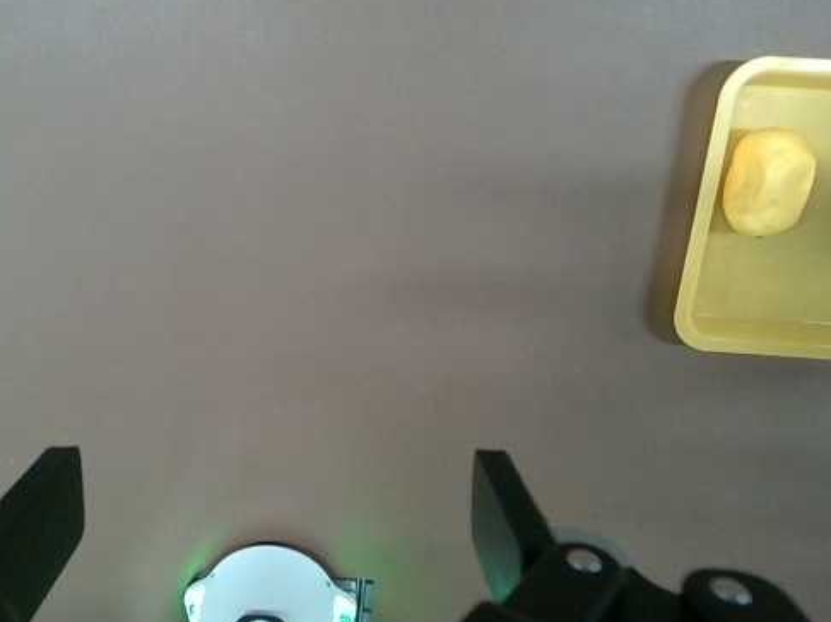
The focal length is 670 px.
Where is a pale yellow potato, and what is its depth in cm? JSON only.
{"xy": [772, 168], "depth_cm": 53.7}
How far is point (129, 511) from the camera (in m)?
0.709
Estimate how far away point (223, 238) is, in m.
0.624
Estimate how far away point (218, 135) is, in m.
0.600
